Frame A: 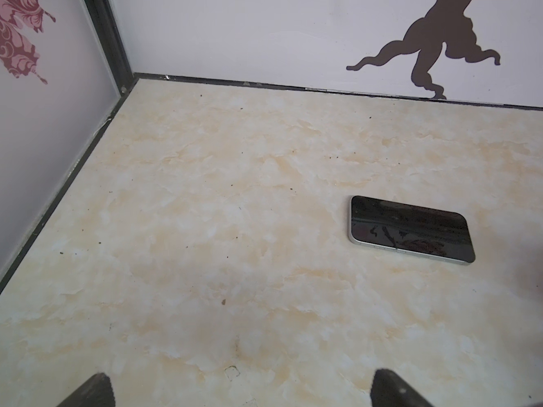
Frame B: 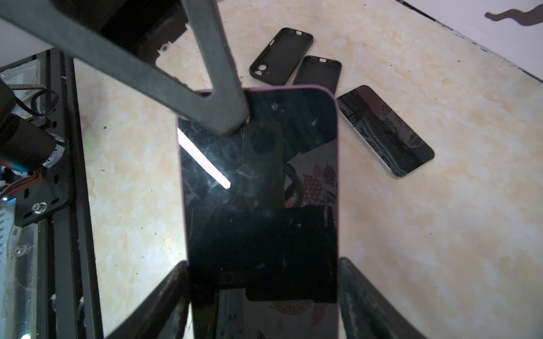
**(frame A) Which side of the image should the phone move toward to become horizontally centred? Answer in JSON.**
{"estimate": "left"}

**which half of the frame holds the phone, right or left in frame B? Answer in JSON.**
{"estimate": "right"}

